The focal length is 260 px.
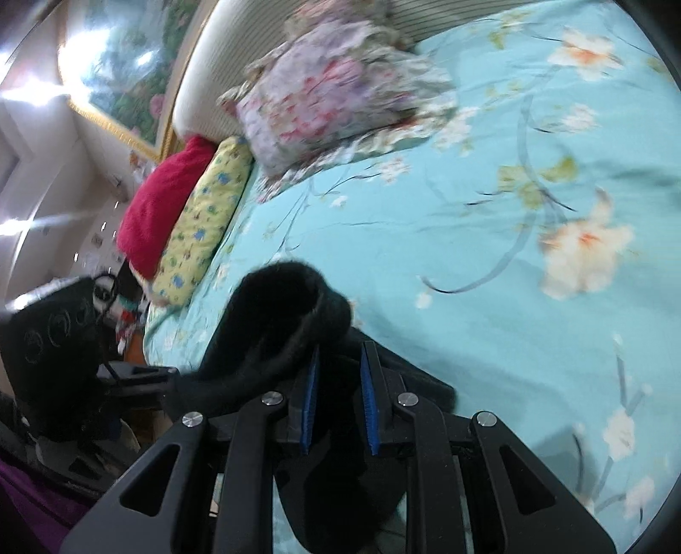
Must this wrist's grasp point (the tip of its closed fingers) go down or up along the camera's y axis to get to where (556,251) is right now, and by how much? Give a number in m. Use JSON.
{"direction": "up", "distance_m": 0.053}

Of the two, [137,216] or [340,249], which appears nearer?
[340,249]

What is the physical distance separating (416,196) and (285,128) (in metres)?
0.288

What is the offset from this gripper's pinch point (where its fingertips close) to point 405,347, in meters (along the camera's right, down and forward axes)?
(0.043, 0.008, 0.038)

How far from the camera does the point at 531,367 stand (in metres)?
0.097

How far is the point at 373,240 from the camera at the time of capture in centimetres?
24.5

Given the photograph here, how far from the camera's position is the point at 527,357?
0.332ft

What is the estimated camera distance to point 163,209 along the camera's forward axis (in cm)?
60.1

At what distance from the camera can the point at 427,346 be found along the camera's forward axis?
15.4cm

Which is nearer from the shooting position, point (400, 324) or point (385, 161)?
point (400, 324)

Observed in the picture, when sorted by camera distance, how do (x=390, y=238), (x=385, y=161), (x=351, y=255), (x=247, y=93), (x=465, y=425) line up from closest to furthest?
(x=465, y=425) < (x=390, y=238) < (x=351, y=255) < (x=385, y=161) < (x=247, y=93)

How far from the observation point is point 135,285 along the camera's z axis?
2.346 metres

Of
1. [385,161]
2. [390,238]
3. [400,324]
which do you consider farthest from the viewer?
[385,161]

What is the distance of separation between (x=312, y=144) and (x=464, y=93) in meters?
0.251

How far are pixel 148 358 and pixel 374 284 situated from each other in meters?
0.845

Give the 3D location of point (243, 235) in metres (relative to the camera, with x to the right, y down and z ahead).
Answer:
(-0.205, -0.097, 0.536)

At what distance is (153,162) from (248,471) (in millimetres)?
1892

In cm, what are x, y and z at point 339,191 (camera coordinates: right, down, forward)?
(0.2, -11.8, 33.1)

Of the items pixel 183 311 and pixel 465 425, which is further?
pixel 183 311

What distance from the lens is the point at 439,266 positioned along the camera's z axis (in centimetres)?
17.6

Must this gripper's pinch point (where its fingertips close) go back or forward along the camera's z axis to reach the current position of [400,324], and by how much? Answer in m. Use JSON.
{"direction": "forward", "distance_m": 0.051}

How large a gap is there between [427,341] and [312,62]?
0.392m

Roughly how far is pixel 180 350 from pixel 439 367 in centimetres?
60.1

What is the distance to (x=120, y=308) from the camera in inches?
88.00

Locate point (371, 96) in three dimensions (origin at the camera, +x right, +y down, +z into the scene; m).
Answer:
(0.043, -0.239, 0.277)

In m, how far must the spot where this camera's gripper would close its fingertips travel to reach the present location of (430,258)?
0.103

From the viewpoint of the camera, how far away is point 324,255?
0.955ft
